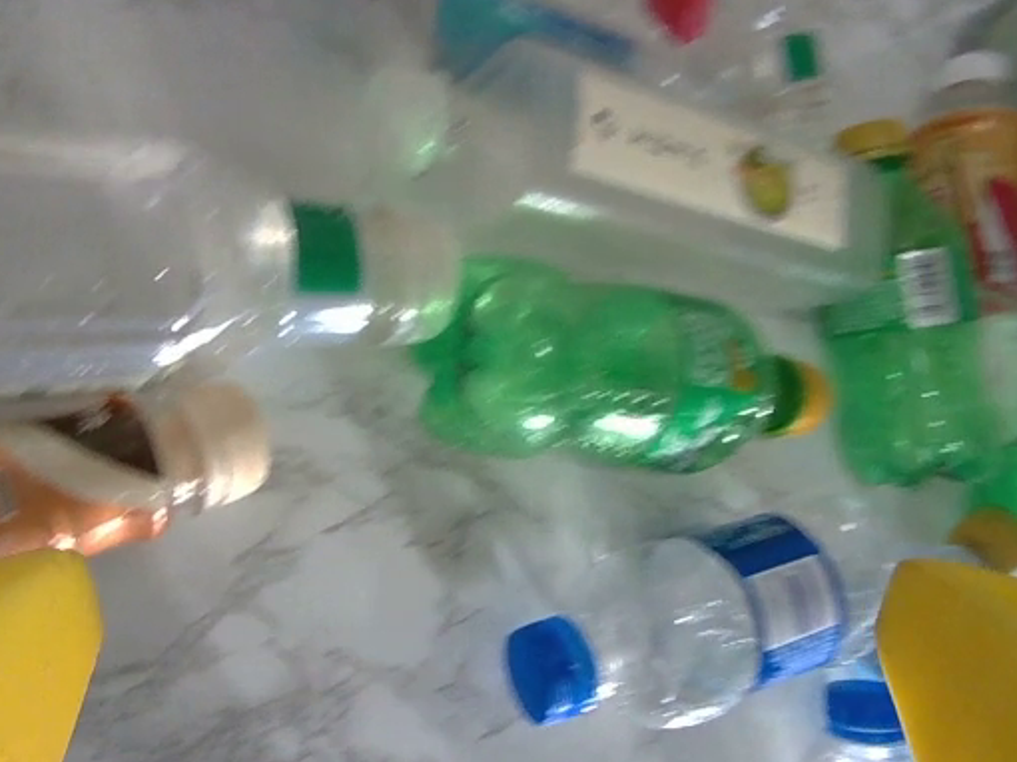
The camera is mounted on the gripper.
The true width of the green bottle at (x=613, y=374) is 5.7 centimeters.
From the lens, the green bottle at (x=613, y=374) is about 23.4 centimeters away.
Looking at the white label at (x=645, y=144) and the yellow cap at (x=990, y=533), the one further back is the yellow cap.
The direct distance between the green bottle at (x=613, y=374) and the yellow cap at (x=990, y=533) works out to 24.7 centimeters.
